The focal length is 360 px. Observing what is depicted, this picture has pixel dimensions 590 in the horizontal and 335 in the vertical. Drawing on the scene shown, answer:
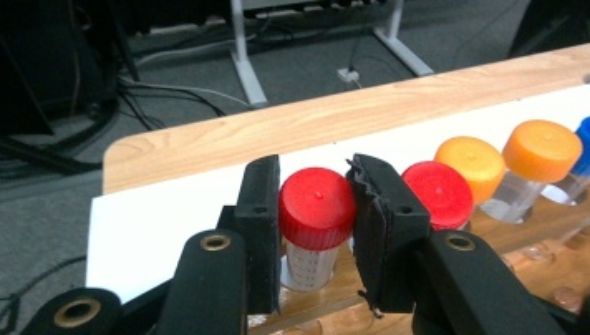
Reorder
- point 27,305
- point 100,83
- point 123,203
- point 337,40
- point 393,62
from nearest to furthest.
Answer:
point 123,203
point 27,305
point 100,83
point 393,62
point 337,40

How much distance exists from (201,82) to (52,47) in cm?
59.8

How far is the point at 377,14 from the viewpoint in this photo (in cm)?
209.3

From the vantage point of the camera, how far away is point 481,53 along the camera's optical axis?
176.5 centimetres

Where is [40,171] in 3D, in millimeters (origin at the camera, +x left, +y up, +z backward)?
(851, -14, -1166)

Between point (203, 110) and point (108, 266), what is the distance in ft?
4.180

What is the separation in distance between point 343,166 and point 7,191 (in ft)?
4.101

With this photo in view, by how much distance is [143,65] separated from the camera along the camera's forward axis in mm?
1688

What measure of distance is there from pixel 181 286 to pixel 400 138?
29.0cm

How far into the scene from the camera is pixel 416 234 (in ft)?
0.245

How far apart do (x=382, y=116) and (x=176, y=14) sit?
6.057ft

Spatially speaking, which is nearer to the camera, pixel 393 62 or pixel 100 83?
pixel 100 83

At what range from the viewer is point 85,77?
3.964ft

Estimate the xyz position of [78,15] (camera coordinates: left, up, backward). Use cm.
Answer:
(77.5, 54.3, -126.3)

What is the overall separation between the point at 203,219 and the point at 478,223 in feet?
0.583

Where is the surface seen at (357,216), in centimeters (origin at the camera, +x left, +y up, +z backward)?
(-1.6, -1.3, -9.4)

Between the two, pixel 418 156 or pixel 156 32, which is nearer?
pixel 418 156

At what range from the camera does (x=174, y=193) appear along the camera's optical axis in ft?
0.897

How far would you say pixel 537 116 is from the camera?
0.347 metres

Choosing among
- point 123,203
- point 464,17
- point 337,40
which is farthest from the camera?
point 464,17

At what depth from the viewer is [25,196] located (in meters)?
1.089

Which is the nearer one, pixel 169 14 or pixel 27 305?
pixel 27 305

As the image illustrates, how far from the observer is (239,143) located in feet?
1.137
